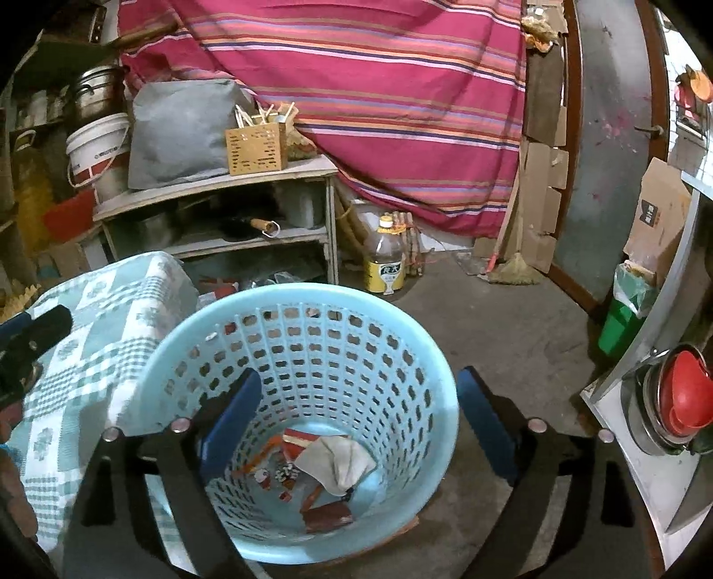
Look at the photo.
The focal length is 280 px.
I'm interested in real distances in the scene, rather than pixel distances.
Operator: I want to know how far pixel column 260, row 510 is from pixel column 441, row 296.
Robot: 105.8 centimeters.
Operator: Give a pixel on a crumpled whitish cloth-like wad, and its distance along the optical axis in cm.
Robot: column 336, row 463, 30.4 centimeters
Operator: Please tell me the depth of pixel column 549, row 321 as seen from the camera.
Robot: 99.7 centimeters.
